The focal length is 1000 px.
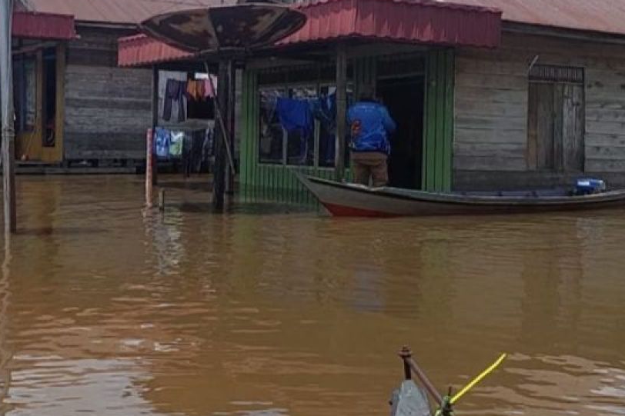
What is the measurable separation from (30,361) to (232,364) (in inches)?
45.6

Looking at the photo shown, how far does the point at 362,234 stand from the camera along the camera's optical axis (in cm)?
1155

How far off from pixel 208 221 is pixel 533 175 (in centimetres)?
587

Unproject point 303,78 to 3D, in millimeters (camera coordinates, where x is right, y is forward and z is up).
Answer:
(-160, 18129, 2360)

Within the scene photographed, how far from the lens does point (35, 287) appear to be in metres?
7.92

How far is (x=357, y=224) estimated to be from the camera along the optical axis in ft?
41.2

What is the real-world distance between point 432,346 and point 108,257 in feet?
14.0

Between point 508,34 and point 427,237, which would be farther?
point 508,34

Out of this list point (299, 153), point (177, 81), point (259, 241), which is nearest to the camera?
point (259, 241)

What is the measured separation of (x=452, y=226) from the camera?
12.6 metres

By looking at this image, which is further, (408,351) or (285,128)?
(285,128)

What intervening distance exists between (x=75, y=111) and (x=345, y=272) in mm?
16316

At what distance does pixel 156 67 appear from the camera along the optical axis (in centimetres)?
1956

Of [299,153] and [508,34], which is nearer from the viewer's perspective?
[508,34]

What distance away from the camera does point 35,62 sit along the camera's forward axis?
24.3 meters

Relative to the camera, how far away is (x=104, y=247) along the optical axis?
33.6 feet

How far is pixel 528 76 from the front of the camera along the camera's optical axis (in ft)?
52.5

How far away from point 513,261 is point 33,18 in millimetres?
14673

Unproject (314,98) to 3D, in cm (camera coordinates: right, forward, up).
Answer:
(3, 1771, 195)

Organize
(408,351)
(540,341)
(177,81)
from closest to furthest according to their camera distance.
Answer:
(408,351)
(540,341)
(177,81)

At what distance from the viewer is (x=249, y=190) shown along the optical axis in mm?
19080

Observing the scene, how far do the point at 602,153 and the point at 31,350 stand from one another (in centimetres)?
1306

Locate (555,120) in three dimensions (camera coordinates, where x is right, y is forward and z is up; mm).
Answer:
(3969, 16485, 1437)
